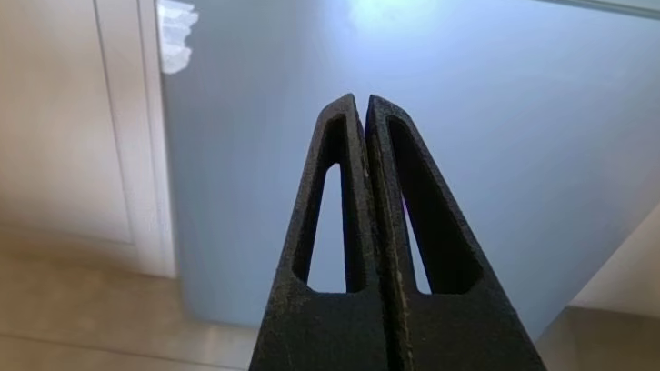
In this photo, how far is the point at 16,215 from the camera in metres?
0.994

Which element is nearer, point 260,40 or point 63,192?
point 260,40

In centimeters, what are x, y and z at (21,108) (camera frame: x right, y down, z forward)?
(-42.6, -10.7, 79.5)

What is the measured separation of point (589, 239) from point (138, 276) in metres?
0.773

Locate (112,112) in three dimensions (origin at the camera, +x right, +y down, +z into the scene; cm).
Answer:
(-29.8, -10.2, 79.3)

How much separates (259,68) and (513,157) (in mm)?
314

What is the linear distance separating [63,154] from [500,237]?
0.639 m

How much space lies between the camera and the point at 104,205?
0.960 meters

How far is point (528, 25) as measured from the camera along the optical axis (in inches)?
21.87

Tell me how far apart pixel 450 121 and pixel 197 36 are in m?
0.288

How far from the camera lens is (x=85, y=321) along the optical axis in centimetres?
105.3

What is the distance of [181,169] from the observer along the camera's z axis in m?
0.743

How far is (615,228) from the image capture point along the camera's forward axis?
798 mm

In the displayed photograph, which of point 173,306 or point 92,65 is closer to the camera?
point 92,65

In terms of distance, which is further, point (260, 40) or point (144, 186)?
point (144, 186)

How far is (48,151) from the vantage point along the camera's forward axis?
0.861 meters

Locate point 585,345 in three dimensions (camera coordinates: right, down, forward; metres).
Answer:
(0.481, 0.299, 1.161)

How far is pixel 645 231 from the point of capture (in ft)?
2.971

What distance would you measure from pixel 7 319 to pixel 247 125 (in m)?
0.657

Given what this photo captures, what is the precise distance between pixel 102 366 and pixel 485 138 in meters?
0.744

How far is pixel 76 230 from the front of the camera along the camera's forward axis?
40.08 inches
